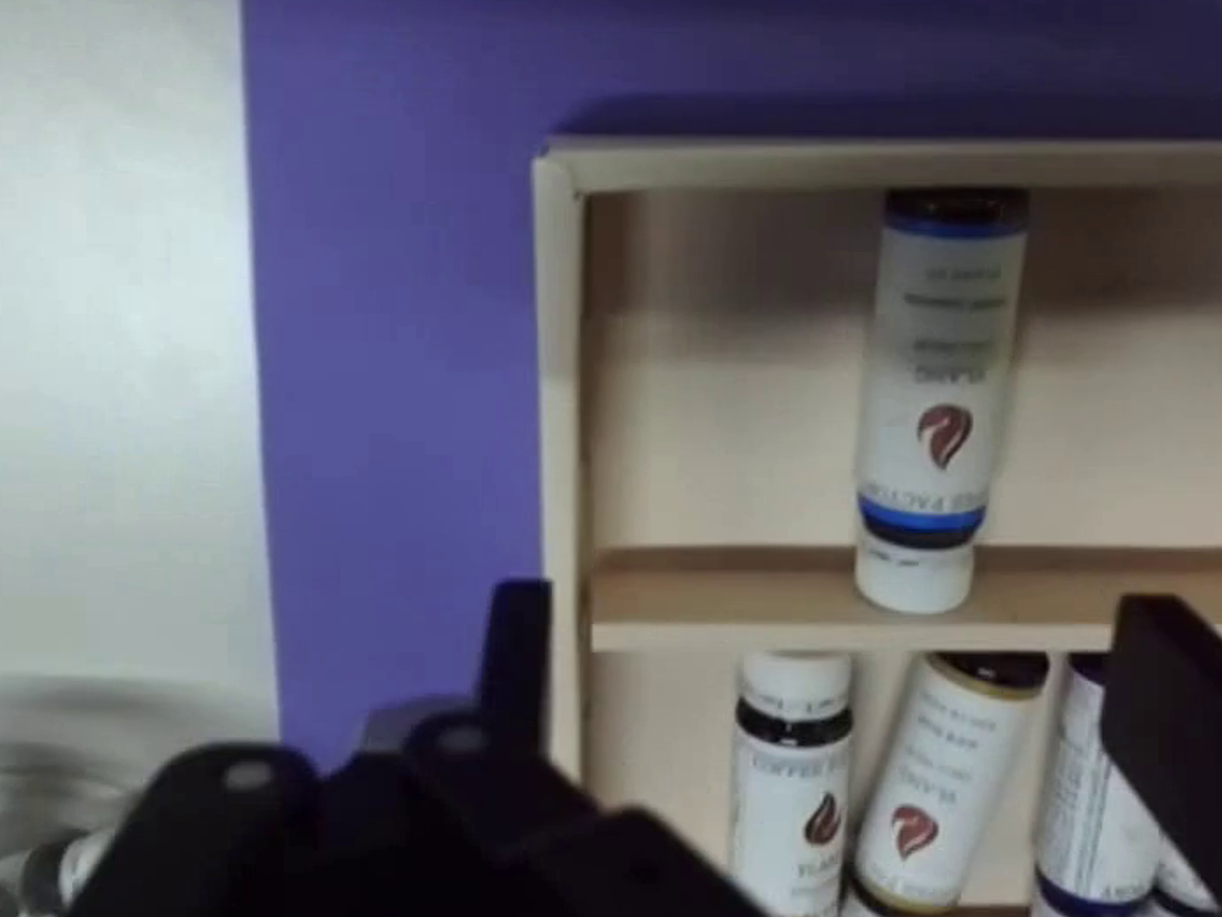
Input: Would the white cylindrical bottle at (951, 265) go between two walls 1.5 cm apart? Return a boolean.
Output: false
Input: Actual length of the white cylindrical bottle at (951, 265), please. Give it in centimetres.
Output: 8.0
